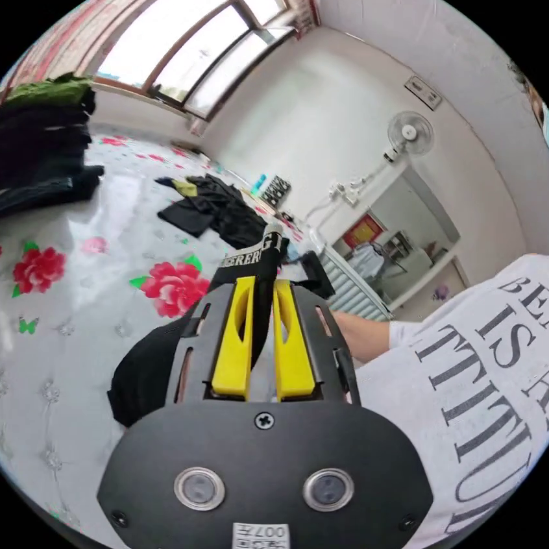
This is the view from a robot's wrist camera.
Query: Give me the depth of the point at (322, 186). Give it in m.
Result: Approx. 1.99 m
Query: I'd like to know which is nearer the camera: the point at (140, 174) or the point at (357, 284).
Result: The point at (140, 174)
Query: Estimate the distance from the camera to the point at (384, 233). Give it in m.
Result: Approx. 3.32 m
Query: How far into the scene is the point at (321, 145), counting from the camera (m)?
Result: Approx. 1.78 m
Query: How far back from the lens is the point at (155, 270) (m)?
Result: Approx. 0.45 m
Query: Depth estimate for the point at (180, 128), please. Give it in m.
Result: Approx. 1.56 m
